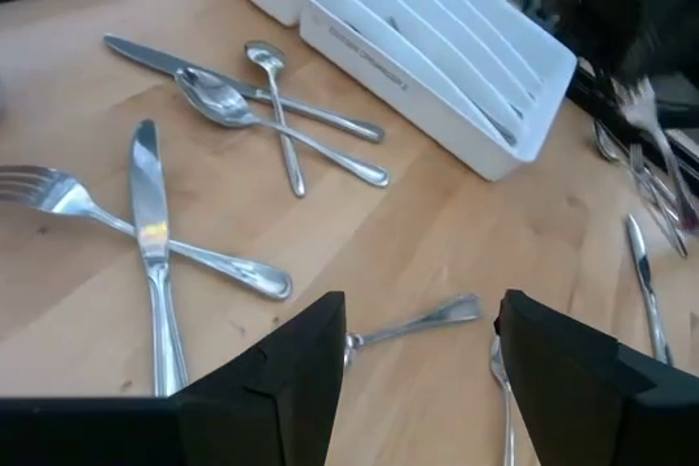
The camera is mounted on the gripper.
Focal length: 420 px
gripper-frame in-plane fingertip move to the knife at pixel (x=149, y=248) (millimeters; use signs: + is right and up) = -145, -34
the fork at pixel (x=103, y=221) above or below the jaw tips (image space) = above
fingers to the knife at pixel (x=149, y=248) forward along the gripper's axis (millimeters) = 132
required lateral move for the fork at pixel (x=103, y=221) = left
